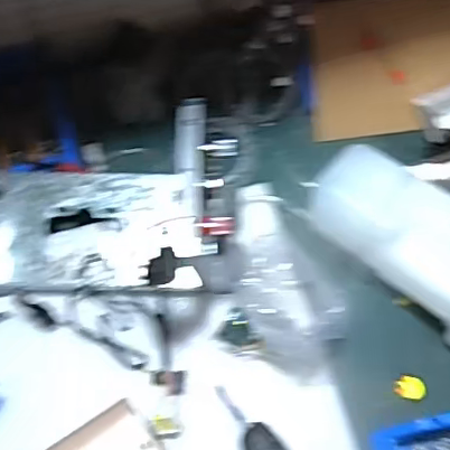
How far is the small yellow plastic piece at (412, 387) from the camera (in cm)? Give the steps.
Edge pixels: (393, 387), (427, 387)
Real size ≈ 3.7 cm
Size in the image = 427 - 393 = 34 px
Focal length ≈ 620 px
Depth = focal length * real size / size in the image = 620 * 3.7 / 34 = 67.5 cm
